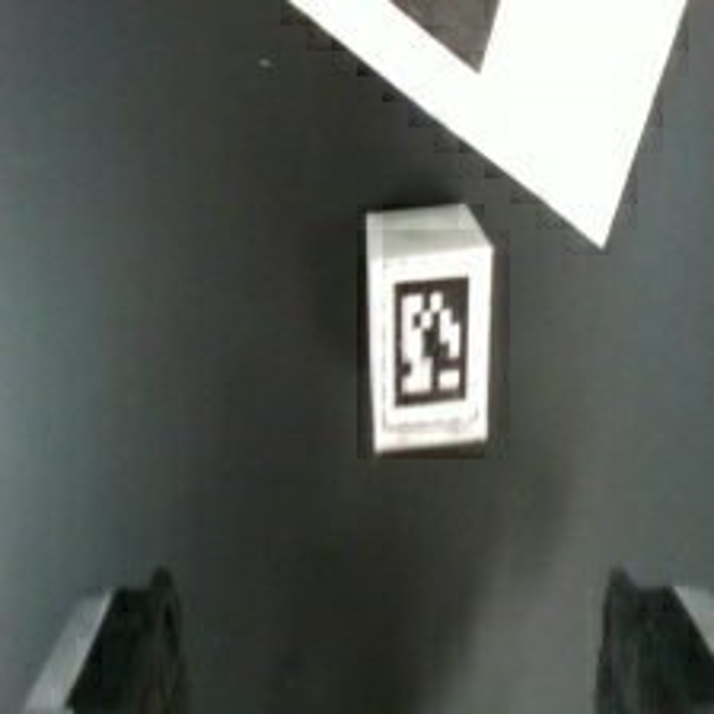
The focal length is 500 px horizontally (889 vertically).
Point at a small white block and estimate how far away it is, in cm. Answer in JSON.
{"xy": [428, 269], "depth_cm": 12.9}
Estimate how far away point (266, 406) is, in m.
0.167
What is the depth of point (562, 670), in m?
0.193
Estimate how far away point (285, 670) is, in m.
0.188
